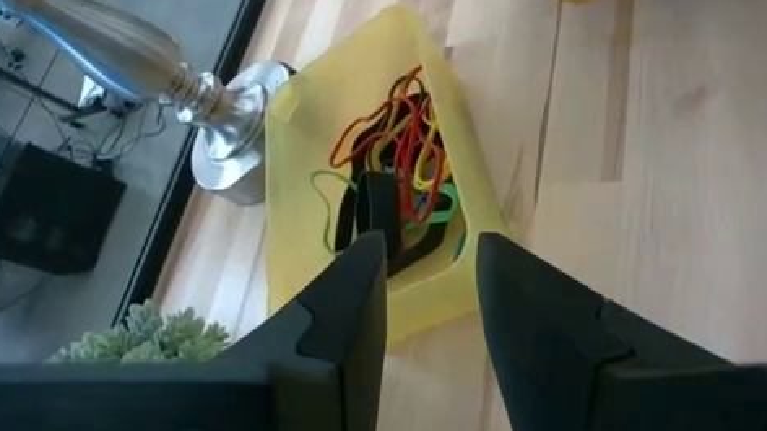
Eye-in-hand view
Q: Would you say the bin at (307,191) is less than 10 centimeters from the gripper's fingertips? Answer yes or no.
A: no
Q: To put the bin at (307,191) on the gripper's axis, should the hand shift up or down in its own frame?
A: down
